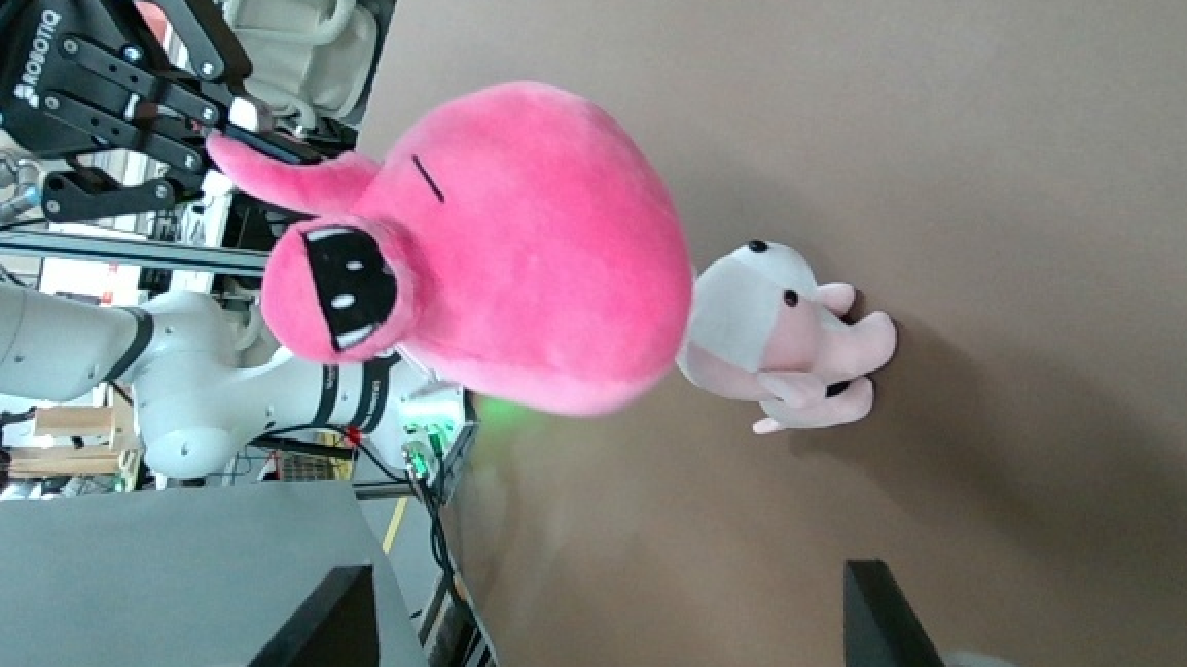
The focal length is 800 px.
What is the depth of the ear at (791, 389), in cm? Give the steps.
Physical span ≈ 4.0 cm
Edges: (766, 389), (825, 389)
Span in pixels = 825 - 766 = 59 px
Distance from the camera = focal length * physical span / span in pixels = 800 * 4.0 / 59 = 54.2 cm
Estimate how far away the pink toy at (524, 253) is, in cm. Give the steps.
Physical span ≈ 11.3 cm
Edges: (266, 299), (680, 226)
Span in pixels = sqrt((680 - 266)^2 + (299 - 226)^2) = 420 px
Distance from the camera = focal length * physical span / span in pixels = 800 * 11.3 / 420 = 21.5 cm
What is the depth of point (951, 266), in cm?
58.4
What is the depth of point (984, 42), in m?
0.58
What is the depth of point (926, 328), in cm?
59.4
